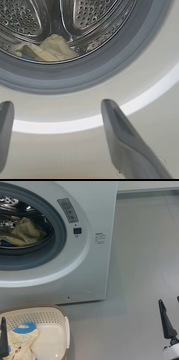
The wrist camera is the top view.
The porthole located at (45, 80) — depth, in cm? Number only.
34.4
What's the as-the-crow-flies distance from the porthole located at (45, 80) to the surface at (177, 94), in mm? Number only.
200
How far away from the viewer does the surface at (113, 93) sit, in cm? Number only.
36.2
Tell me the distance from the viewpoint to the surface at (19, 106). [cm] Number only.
36.2
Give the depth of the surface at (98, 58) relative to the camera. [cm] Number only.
32.9
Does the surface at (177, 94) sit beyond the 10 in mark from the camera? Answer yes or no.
yes
